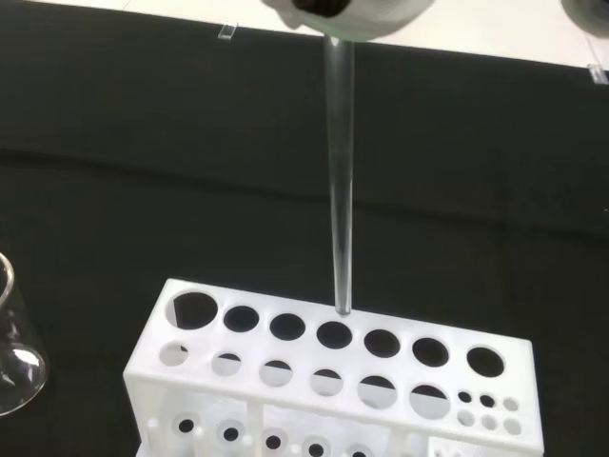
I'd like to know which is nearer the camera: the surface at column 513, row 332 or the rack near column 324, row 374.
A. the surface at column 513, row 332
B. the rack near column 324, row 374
B

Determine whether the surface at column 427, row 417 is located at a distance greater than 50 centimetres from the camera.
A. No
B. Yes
A

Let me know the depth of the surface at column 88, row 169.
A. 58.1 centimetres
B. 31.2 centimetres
A

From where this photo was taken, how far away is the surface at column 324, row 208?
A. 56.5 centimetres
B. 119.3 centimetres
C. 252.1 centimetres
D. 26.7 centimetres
A

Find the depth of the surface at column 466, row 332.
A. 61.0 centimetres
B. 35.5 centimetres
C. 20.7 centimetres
B

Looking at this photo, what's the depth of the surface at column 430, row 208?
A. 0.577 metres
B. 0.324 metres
A

